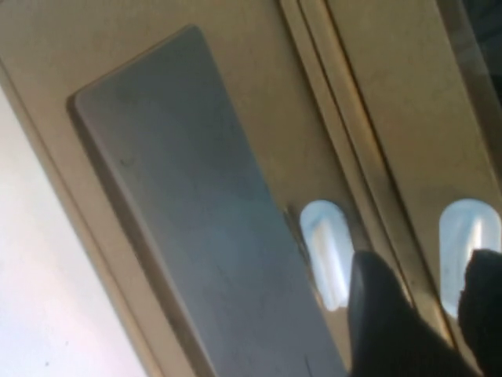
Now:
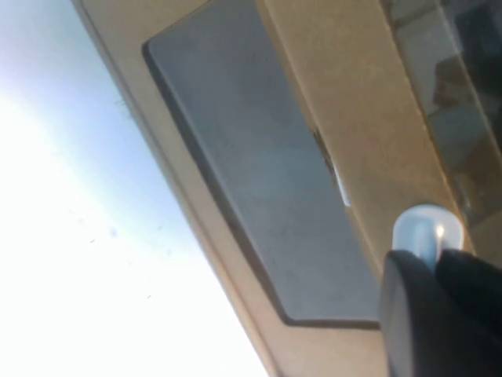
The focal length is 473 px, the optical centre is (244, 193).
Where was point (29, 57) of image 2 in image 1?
out of view
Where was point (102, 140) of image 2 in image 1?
out of view
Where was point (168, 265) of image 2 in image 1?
out of view
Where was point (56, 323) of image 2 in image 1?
out of view
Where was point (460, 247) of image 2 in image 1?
moved
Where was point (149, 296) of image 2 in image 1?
out of view
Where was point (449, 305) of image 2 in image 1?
on the gripper
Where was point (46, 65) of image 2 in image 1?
out of view
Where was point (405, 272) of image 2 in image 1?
on the gripper
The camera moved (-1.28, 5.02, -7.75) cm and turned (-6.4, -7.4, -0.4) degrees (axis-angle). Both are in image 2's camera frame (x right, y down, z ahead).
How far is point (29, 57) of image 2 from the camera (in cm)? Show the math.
Match in image 1: out of view, so can't triangulate
Estimated depth ≈ 24.9 cm
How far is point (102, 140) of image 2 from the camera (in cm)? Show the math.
Match in image 1: out of view, so can't triangulate
Estimated depth ≈ 27.0 cm
